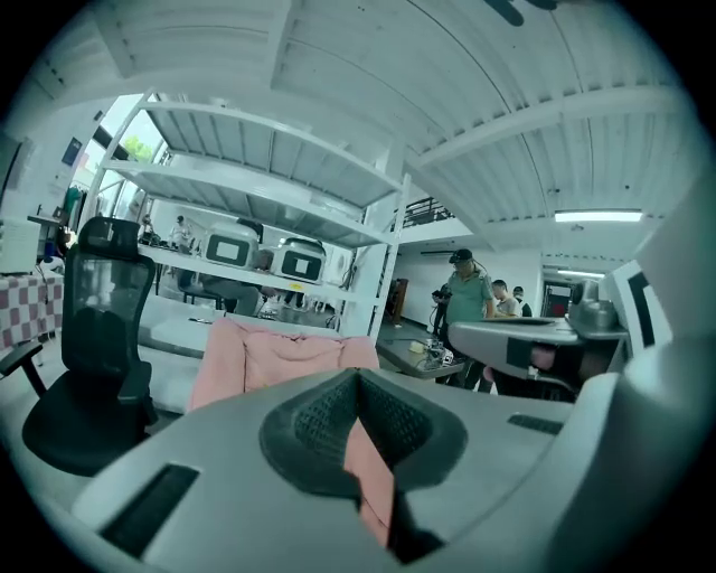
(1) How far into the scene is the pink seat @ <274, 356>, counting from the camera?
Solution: About 53.3 centimetres.
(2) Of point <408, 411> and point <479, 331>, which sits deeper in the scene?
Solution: Point <479, 331>.
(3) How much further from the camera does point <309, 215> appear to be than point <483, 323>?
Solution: About 86.4 centimetres.
